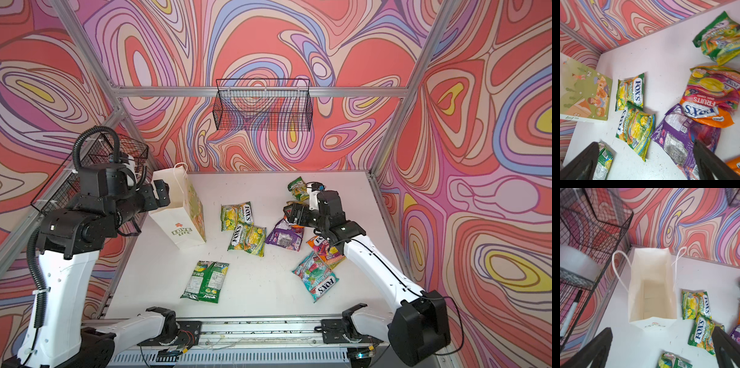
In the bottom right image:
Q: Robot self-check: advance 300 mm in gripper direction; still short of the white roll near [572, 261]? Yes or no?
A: no
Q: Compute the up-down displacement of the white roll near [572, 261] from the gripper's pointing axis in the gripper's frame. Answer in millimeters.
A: 23 up
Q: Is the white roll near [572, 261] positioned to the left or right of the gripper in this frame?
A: left
